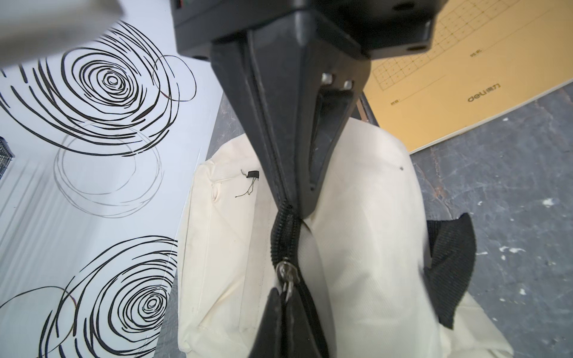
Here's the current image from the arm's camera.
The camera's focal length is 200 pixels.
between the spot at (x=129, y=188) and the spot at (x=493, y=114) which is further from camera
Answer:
I think the spot at (x=129, y=188).
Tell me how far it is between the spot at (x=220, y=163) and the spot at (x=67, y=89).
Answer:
Close to 36.3 cm.
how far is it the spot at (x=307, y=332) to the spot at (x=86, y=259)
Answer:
approx 56.5 cm
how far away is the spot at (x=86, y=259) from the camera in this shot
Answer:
I'd say 42.1 cm.
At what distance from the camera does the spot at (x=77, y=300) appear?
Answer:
40.7 cm.
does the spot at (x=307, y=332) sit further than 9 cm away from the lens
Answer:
No
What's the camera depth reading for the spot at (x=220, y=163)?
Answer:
It's roughly 37.9 cm from the lens.
